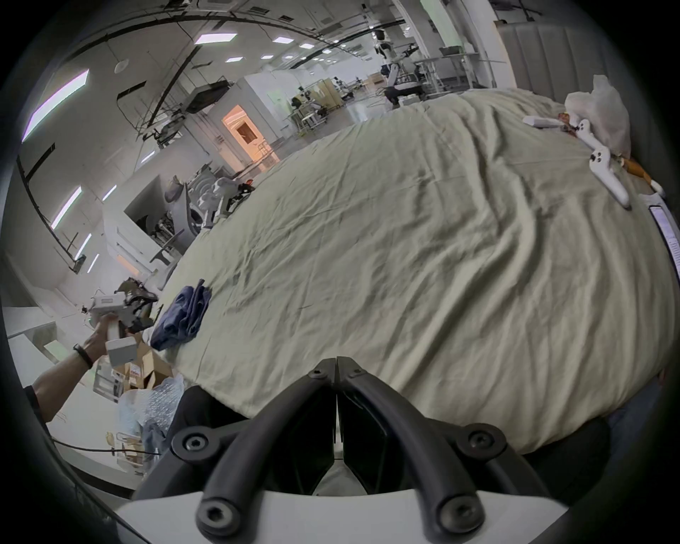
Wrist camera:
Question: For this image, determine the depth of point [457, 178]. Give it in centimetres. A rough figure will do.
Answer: 27cm

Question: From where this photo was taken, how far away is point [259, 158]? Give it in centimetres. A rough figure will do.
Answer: 599cm

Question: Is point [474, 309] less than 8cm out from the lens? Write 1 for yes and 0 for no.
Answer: 0

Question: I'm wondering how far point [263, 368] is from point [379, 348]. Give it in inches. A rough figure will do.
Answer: 6in

